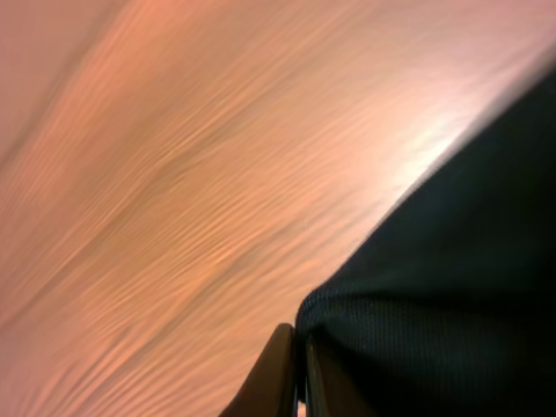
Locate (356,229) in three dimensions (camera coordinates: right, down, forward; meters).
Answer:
(0.050, 0.014, 0.238)

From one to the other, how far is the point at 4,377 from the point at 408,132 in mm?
575

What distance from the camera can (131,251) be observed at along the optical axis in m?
0.355

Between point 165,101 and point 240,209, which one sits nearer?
point 240,209

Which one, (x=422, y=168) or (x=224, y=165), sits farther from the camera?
(x=224, y=165)

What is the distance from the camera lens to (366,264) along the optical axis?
22.6 cm

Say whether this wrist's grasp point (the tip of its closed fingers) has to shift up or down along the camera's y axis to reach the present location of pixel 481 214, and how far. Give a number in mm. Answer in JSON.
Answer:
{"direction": "up", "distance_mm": 31}

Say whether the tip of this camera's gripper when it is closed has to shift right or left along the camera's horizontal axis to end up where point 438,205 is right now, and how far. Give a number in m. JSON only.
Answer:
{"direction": "right", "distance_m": 0.086}

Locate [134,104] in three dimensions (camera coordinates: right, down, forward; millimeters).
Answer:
(-127, -93, 342)

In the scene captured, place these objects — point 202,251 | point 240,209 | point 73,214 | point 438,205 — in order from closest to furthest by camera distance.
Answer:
1. point 438,205
2. point 240,209
3. point 202,251
4. point 73,214

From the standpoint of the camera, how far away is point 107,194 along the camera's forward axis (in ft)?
1.214

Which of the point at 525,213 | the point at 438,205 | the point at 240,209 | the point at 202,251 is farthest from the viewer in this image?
the point at 202,251

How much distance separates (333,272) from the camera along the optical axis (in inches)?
9.77

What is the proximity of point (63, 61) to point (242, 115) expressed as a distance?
0.219m

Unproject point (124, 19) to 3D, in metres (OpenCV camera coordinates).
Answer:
(-0.137, -0.170, 0.343)

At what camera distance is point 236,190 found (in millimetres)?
287

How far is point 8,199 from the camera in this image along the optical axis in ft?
1.537

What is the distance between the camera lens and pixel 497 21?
190 millimetres

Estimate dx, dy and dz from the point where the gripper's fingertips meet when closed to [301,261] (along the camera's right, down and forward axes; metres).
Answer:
(0.011, 0.002, 0.166)

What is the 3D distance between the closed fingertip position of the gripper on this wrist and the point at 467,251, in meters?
0.142

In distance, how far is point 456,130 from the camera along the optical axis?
0.204 m

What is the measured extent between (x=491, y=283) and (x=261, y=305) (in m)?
0.157

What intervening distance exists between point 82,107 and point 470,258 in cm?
37.3

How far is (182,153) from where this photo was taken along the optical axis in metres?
0.315

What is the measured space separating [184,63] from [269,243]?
0.535ft

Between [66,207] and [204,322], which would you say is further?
[66,207]

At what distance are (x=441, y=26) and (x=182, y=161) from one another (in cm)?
21.3
